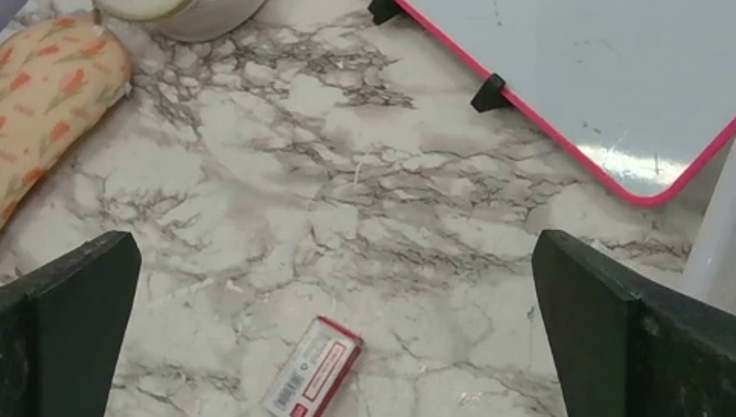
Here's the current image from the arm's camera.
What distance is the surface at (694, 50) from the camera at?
about 420mm
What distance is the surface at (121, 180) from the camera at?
about 610mm
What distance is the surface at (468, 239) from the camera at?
about 487mm
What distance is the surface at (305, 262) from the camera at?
about 517mm
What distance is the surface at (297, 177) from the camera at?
about 556mm
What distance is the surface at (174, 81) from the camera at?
about 652mm
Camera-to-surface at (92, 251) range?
about 127mm
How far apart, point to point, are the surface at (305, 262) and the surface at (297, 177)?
about 79mm
